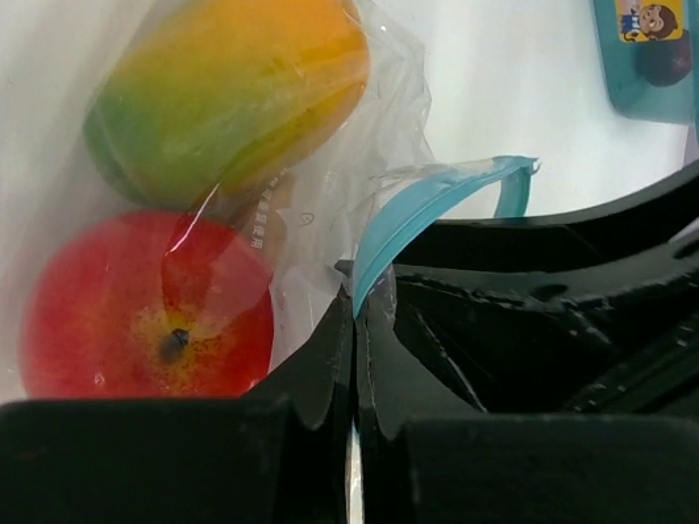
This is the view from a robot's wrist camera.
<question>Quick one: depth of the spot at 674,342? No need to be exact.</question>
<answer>Approximately 4 inches</answer>
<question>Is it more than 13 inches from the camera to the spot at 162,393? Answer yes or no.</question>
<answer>No</answer>
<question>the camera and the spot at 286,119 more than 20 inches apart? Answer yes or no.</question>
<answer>No</answer>
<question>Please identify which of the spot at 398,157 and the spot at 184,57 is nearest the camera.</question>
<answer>The spot at 184,57</answer>
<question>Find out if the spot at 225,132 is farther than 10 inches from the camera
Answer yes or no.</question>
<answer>No</answer>
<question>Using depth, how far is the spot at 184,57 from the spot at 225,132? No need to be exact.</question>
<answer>Approximately 1 inch</answer>
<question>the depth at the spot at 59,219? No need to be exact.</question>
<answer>Approximately 7 inches</answer>
